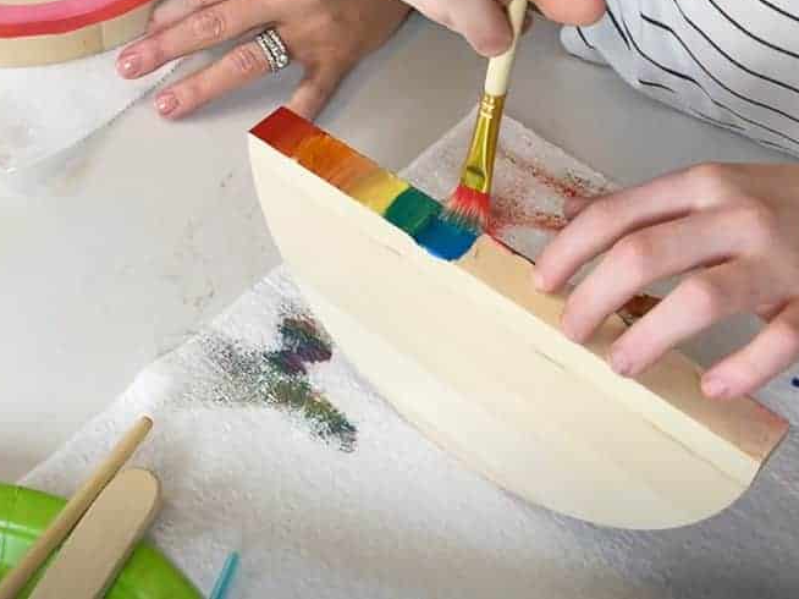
[request] Of the wooden rainbow cutout at [494, 349] and point [434, 121], which has the smaller depth?
[reply] Of the wooden rainbow cutout at [494, 349] and point [434, 121], nearest the camera position is the wooden rainbow cutout at [494, 349].
[request] From the camera, how far is point [210, 267]?
[reply] The z-distance from the camera to point [210, 267] is 0.700 m.
[request] So how much further back is point [555, 176] than point [653, 390], then?
[reply] The depth of point [555, 176] exceeds that of point [653, 390] by 0.170 m.
[request] If I drew a straight line from the wooden rainbow cutout at [494, 349] to point [653, 390], how long would it be?
[reply] The wooden rainbow cutout at [494, 349] and point [653, 390] sit about 0.061 m from each other.
[request] If you stretched a string from point [210, 267] straight to point [434, 121], how long would it be?
[reply] The distance of point [210, 267] from point [434, 121] is about 0.125 m.
